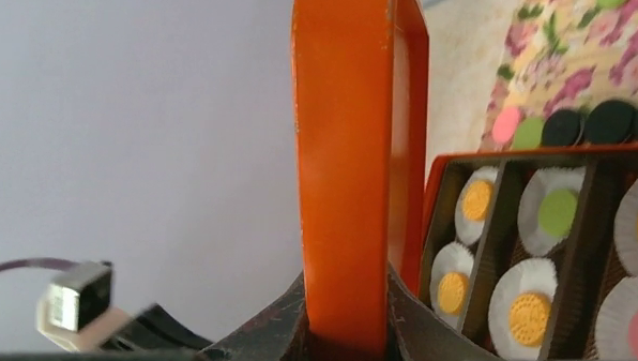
The image puts the point at (187,139) at a depth of 0.878 m.
For the point at (589,2) versus the point at (229,226), closer to the camera is the point at (589,2).
The camera sees the point at (106,319) at a depth of 0.371 m.
Relative to the camera, the point at (552,23) sits at a depth of 0.503 m.
In camera coordinates, the point at (299,245) has a depth of 0.955 m.
The camera's distance to the point at (2,2) comes out to 0.781 m.
The vector from the point at (589,2) to the point at (2,2) has a length of 0.843 m.
Measured in 3D, the distance from the point at (299,245) to the point at (187,139) is 0.298 m.
